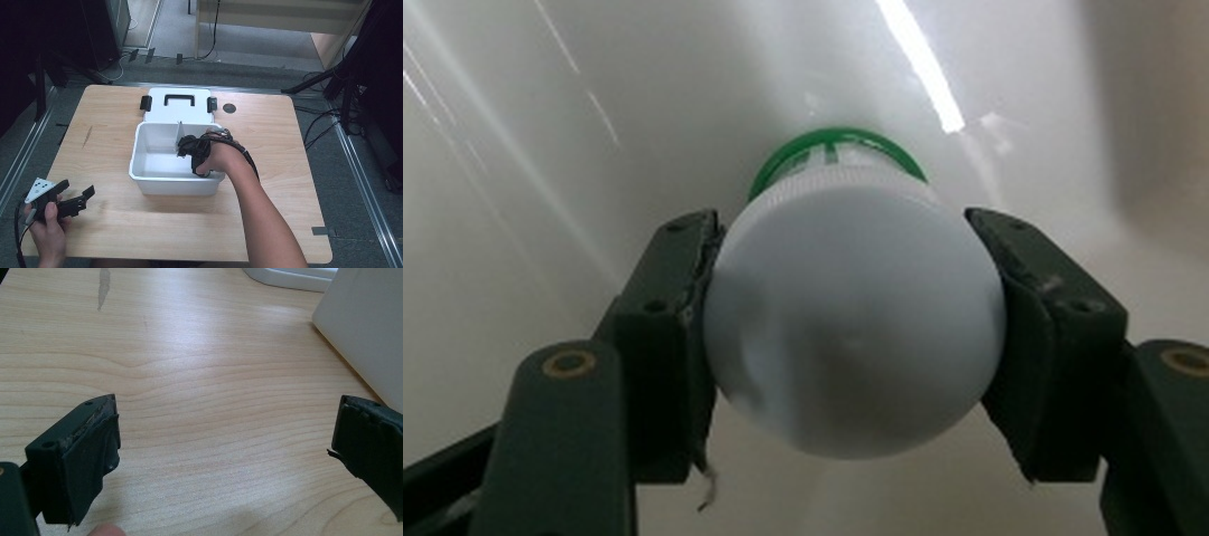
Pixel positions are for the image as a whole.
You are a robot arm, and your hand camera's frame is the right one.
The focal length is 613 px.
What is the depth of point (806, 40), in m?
0.122
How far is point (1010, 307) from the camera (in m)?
0.082
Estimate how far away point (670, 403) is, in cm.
7.5
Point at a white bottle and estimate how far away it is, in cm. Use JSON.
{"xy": [859, 324], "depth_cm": 8.1}
